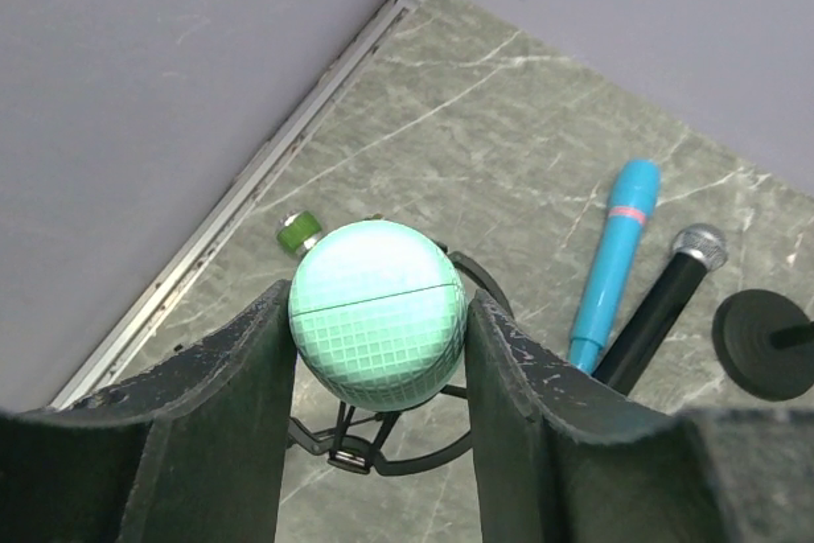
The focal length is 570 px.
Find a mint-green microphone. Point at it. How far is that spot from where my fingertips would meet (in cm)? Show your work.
Where the fingertips would meet: pixel (387, 296), depth ~ 14.9 cm
Mint-green microphone: pixel (378, 299), depth ~ 12.6 cm
Forward = object depth - fingertip depth = 12.6 - 14.9 = -2.3 cm
Right of the fingertips ~ -0.1 cm
Down from the fingertips ~ -0.2 cm
Total distance = sqrt(forward**2 + right**2 + down**2) = sqrt((-2.3)**2 + (-0.1)**2 + (-0.2)**2) = 2.3 cm
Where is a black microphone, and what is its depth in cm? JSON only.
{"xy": [698, 245], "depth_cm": 55.0}
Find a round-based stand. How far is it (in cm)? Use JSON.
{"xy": [776, 371], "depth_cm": 54.2}
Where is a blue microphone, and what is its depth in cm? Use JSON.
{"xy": [632, 205], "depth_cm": 56.0}
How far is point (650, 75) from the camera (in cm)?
63.5
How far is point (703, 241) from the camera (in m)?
0.55
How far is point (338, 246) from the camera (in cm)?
13.2
